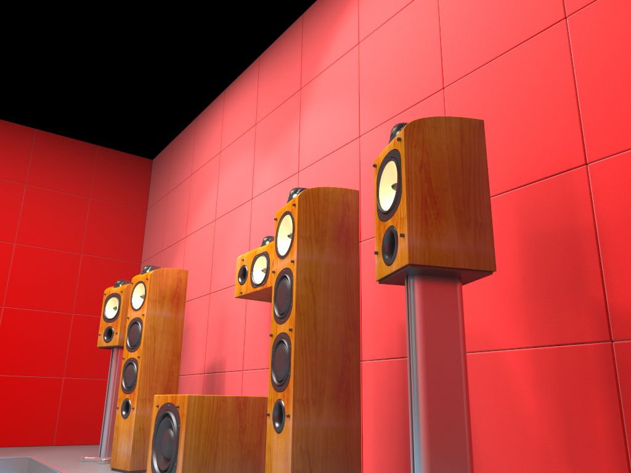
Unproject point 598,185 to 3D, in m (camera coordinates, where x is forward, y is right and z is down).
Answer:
(1.52, 0.79, -0.14)

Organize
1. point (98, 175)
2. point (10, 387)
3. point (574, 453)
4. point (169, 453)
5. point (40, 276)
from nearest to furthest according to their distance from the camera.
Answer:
point (574, 453) → point (169, 453) → point (10, 387) → point (40, 276) → point (98, 175)

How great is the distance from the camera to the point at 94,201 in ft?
15.5

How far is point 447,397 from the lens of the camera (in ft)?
4.12

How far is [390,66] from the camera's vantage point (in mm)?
2394

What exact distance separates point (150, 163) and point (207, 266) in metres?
1.92

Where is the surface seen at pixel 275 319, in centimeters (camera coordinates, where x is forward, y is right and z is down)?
(180, -13, 27)

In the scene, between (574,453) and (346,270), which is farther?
(346,270)

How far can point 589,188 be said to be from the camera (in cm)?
154

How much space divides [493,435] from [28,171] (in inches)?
165

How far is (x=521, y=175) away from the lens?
1735 millimetres

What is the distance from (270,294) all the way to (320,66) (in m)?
1.24

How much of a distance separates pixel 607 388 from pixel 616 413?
0.21 ft

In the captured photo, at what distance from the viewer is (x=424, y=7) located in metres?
2.28

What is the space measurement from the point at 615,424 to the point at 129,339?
230 cm

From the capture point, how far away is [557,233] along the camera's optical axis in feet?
5.24

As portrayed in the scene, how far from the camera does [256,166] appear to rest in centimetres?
331

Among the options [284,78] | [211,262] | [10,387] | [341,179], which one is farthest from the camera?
[10,387]

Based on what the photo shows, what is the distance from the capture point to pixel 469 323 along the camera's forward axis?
1793 mm

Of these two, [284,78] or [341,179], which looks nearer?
[341,179]

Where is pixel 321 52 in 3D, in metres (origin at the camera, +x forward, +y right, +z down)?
(2.91, 0.03, -0.98)

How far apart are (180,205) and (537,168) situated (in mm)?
3116

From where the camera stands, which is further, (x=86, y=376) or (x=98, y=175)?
(x=98, y=175)
